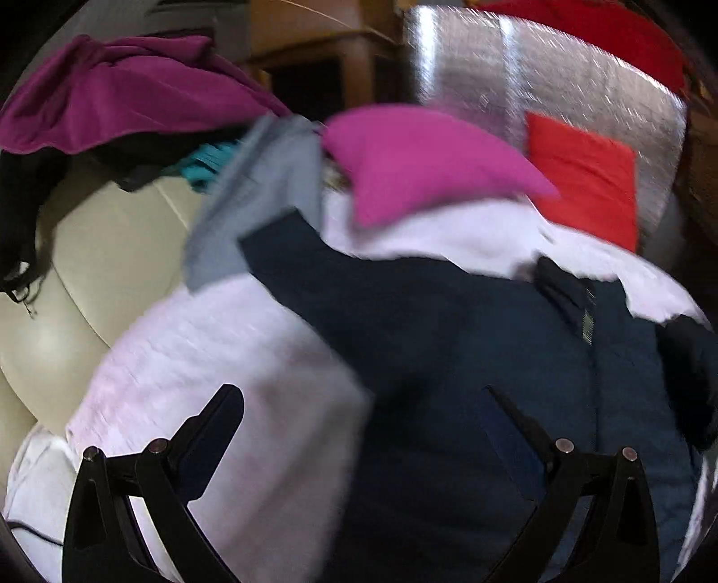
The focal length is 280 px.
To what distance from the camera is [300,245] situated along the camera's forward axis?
16.76 inches

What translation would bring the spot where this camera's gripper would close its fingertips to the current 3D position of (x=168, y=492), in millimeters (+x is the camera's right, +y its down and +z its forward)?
(-47, 11, -86)

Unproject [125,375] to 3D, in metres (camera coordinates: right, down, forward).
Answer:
(-0.330, 0.097, 0.278)

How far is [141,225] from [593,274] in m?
0.840

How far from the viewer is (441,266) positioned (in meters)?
0.294

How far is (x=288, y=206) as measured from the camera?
458 millimetres

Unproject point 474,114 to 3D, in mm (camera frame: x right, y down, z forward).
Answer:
(372, -623, 673)

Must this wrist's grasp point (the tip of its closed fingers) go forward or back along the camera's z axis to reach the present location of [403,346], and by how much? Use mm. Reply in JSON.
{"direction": "forward", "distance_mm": 107}

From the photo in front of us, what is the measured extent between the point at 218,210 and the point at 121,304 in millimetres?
242

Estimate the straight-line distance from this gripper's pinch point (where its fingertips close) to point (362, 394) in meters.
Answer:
0.139

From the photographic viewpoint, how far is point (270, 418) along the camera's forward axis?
0.807 ft

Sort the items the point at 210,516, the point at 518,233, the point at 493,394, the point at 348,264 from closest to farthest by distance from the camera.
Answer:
the point at 493,394, the point at 210,516, the point at 348,264, the point at 518,233

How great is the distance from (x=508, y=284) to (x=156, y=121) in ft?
1.963

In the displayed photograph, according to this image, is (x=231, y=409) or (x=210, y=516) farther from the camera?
(x=210, y=516)

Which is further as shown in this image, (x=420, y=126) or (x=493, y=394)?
(x=420, y=126)

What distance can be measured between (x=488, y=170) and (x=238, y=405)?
0.452 meters

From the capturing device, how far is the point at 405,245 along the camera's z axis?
0.464 m

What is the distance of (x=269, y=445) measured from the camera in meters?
0.226

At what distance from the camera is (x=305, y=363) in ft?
0.951

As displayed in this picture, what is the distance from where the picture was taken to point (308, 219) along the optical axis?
1.526 ft

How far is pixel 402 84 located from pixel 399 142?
1.895 feet

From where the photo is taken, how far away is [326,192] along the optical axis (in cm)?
49.8

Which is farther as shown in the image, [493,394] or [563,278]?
[563,278]

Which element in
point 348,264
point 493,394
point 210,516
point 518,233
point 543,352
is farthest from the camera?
point 518,233

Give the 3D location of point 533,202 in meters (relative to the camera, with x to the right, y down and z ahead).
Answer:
(0.460, -0.276, 0.580)

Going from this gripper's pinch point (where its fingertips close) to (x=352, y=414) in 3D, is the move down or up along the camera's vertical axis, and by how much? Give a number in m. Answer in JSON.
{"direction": "down", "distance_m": 0.066}

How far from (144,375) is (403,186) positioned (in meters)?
0.446
